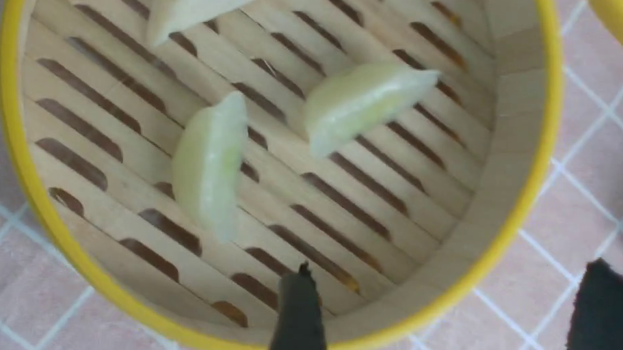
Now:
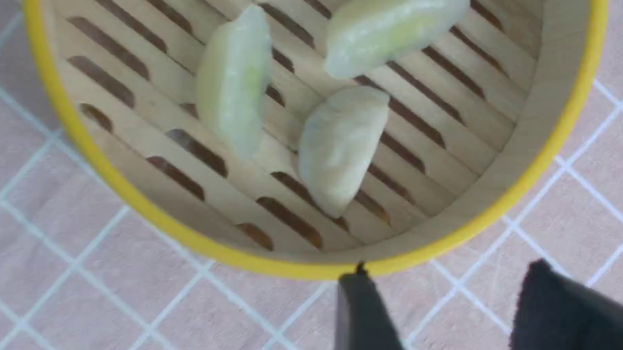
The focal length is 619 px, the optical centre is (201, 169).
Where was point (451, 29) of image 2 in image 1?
[415, 105]
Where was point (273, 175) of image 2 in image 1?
[247, 251]
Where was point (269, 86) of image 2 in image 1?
[243, 163]
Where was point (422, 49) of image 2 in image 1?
[387, 124]
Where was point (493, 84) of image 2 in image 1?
[452, 155]
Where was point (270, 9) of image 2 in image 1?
[244, 88]
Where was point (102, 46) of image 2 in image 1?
[71, 127]
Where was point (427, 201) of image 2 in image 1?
[394, 269]
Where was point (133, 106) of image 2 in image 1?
[105, 188]
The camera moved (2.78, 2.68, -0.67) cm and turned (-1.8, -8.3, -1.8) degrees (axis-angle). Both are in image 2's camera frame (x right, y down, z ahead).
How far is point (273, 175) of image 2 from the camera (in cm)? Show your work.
Match in image 1: (247, 251)
Lens distortion: small
Without the rotation = (247, 251) rotated by (1.8, 8.3, 1.8) degrees = (336, 236)
Parallax in x = 336 - 273 = 63 px
Pixels from centre = 336 - 201 = 135 px
Depth = (focal length · move right - pixels from centre · move ahead) / parallax = (619 · 2.78 - 135 · (-0.67)) / 63 = (1720.82 - (-90.45)) / 63 = 1811.27 / 63 = 28.8 cm
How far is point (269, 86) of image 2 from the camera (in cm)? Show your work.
Match in image 1: (243, 163)
Lens distortion: small
Without the rotation = (243, 163) rotated by (1.8, 8.3, 1.8) degrees = (335, 146)
Parallax in x = 335 - 269 = 66 px
Pixels from centre = 335 - 201 = 134 px
Depth = (focal length · move right - pixels from centre · move ahead) / parallax = (619 · 2.78 - 134 · (-0.67)) / 66 = (1720.82 - (-89.78)) / 66 = 1810.6 / 66 = 27.4 cm
